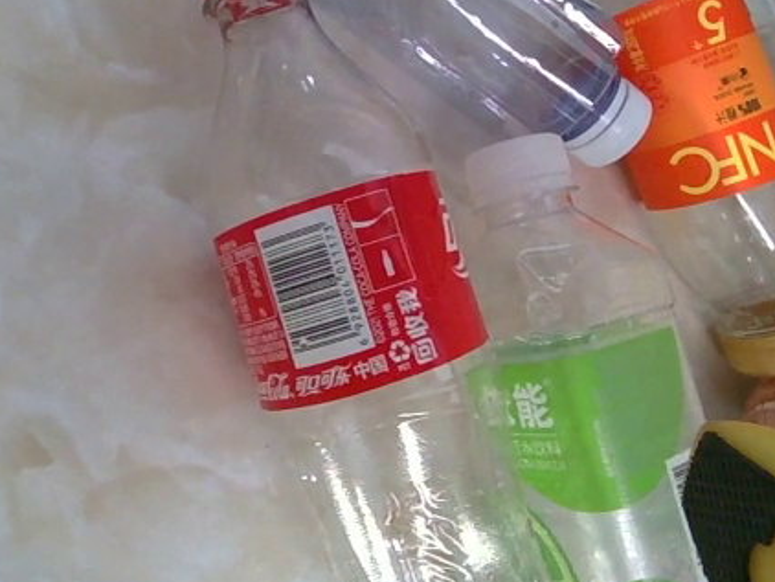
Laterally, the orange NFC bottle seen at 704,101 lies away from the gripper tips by 13.2 cm to the right.
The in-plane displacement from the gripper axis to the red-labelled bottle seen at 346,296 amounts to 0.4 cm to the right and 2.0 cm down.
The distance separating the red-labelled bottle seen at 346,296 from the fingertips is 6.9 cm.
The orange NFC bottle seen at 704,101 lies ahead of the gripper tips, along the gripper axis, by 17.4 cm.
